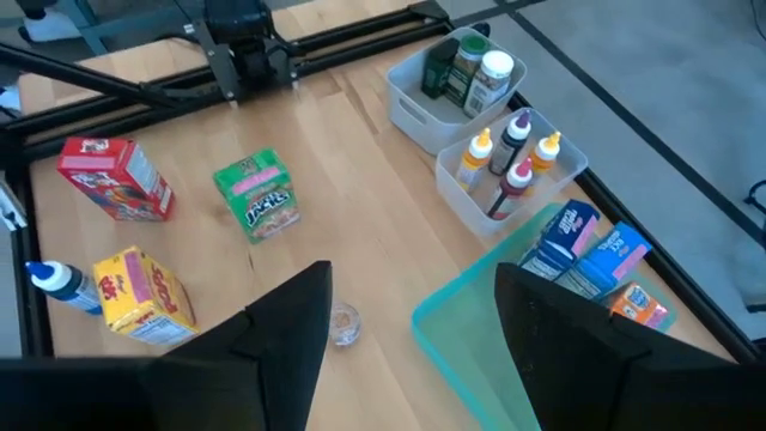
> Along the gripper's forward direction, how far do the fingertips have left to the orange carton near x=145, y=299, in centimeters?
20.5 centimeters
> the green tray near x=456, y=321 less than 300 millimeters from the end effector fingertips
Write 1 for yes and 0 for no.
0
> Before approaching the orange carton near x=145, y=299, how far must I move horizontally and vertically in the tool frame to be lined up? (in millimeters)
left 225 millimeters / down 142 millimeters
